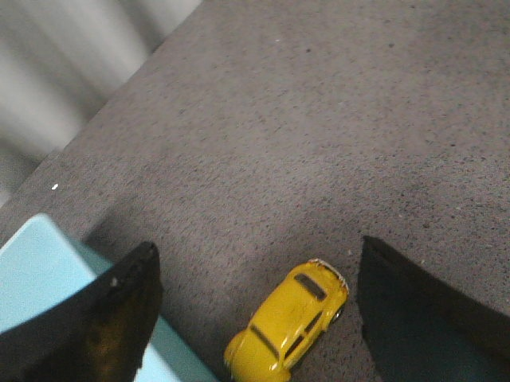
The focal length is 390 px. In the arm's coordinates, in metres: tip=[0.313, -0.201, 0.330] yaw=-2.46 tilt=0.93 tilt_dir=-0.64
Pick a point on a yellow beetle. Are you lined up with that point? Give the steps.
Yellow beetle: pixel (308, 300)
Spot straight below the gripper: (330, 361)
Offset right in the image ≈ -0.009 m
Offset up in the image ≈ 0.035 m
Image right, in the arm's axes = (cos(yaw), sin(yaw)) = (cos(-2.46), sin(-2.46)) = (-0.777, -0.630)
Image up, in the arm's axes = (-sin(yaw), cos(yaw)) = (0.630, -0.777)
Move = offset right · image right + offset up · image up = -0.009 · (-0.777, -0.630) + 0.035 · (0.630, -0.777) = (0.029, -0.022) m
Goal = tip + move = (0.313, -0.201) + (0.029, -0.022) = (0.342, -0.223) m
Length of the move = √(0.029² + (-0.022)²) = 0.036 m
Lined up (within 0.02 m)? 0.036 ≥ 0.02, so no
